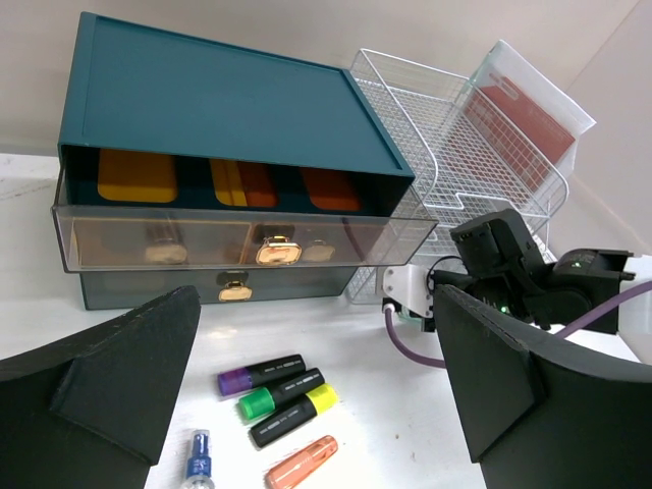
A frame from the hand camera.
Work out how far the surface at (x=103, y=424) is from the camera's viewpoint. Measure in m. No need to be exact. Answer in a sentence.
From where the picture was taken, the surface at (x=103, y=424) is about 0.09 meters away.
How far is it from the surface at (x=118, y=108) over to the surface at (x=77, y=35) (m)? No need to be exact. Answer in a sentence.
The 3D distance between the surface at (x=118, y=108) and the surface at (x=77, y=35) comes to 0.12 meters.
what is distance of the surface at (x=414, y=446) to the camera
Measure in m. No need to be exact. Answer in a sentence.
In camera coordinates, the surface at (x=414, y=446) has a depth of 0.48 meters.
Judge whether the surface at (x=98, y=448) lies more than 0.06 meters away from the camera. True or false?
true
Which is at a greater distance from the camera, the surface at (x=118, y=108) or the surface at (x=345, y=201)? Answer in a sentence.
Between the surface at (x=118, y=108) and the surface at (x=345, y=201), the one lying at greater depth is the surface at (x=345, y=201).
